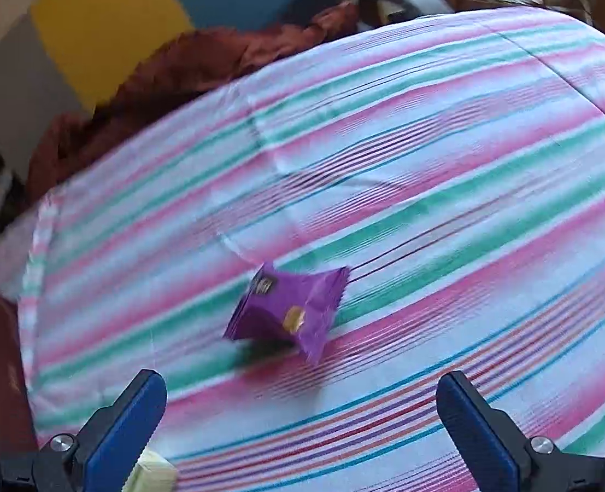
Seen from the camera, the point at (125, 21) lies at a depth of 0.640 metres.
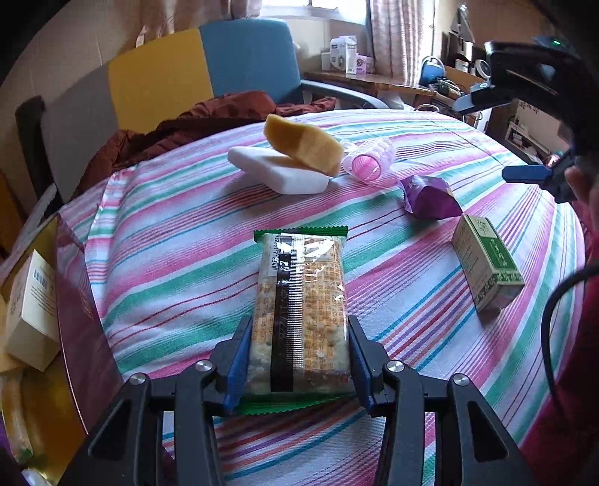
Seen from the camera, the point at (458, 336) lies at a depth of 0.114 metres.
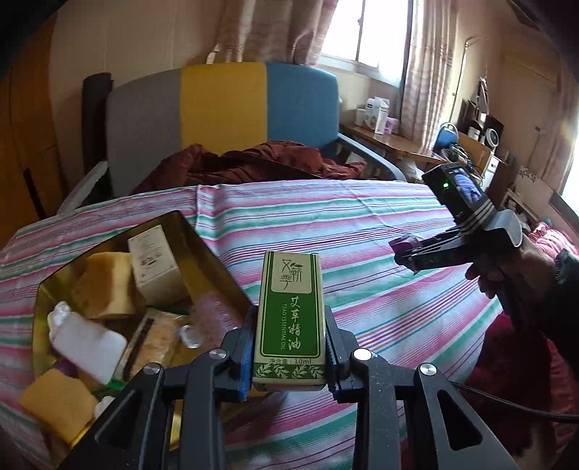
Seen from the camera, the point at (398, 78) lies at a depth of 1.101 metres.
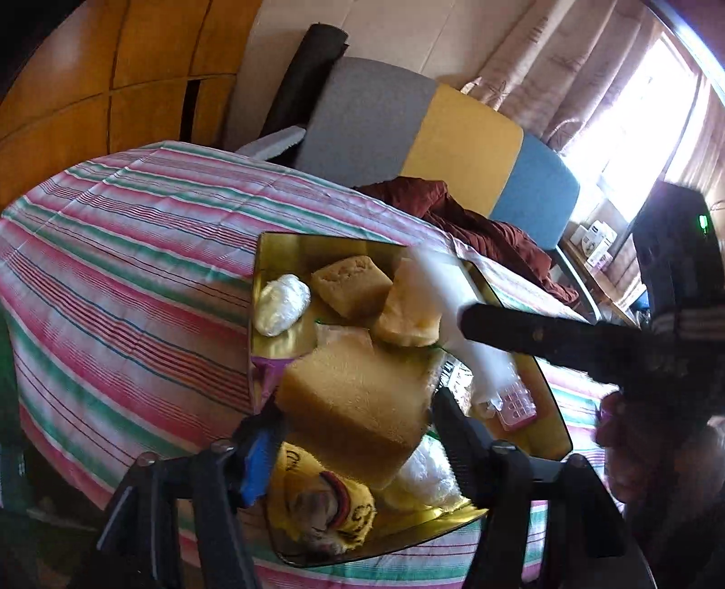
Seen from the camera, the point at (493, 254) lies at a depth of 0.611 metres.
